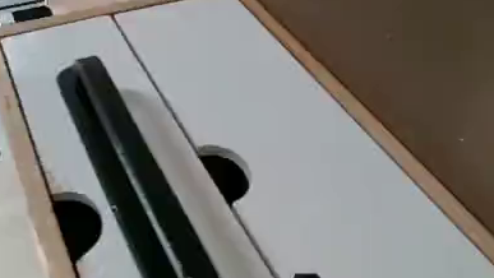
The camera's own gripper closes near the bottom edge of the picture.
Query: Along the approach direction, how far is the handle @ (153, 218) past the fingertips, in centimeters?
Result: 5.3 cm
